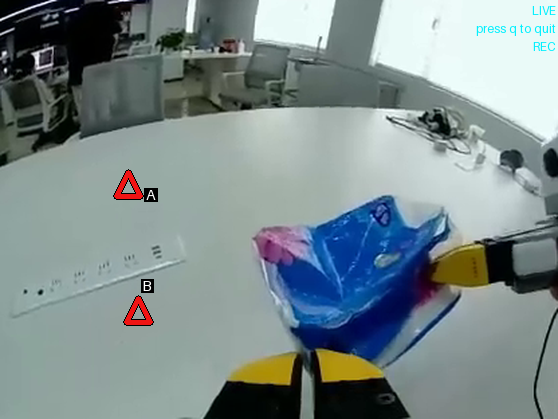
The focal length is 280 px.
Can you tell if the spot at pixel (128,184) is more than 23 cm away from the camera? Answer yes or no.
yes
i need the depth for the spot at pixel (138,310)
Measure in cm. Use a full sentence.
The spot at pixel (138,310) sits 29.5 cm from the camera.
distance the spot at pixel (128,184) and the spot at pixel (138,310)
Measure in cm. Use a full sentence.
Measured point to point, the spot at pixel (128,184) and the spot at pixel (138,310) are 30.3 cm apart.
